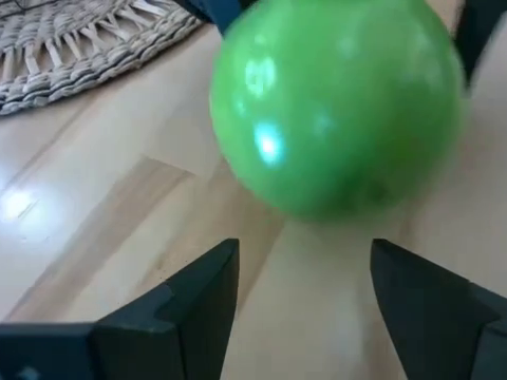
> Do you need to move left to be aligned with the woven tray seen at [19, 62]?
yes
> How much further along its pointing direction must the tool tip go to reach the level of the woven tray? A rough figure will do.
5 inches
